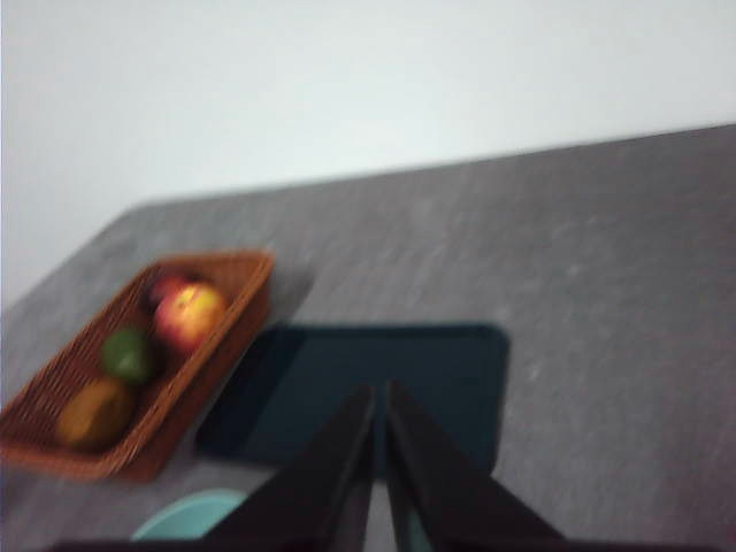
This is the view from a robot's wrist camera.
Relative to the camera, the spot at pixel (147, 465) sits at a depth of 0.441 m.
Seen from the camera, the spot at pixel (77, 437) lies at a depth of 0.468 m.
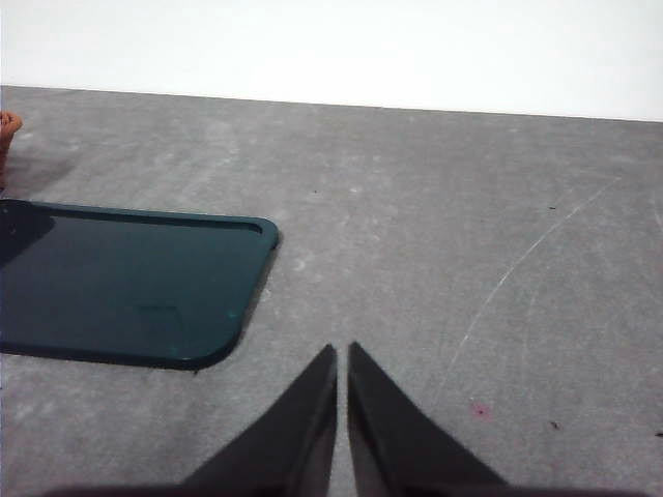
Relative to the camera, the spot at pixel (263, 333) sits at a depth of 0.290 m.
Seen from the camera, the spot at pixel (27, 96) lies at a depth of 0.685 m.
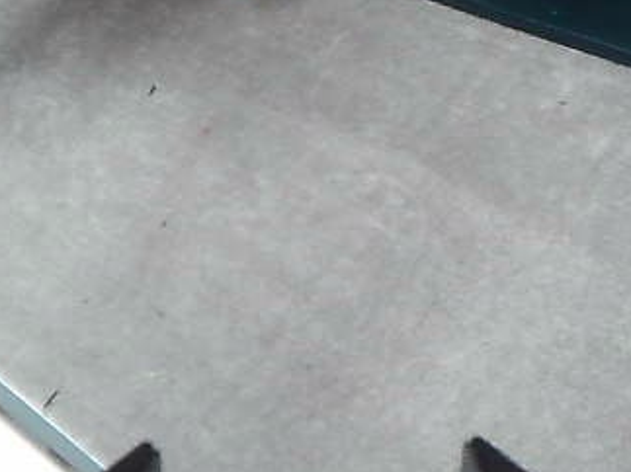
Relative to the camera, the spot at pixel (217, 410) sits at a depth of 0.352 m.
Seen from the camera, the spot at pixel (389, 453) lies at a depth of 0.321 m.
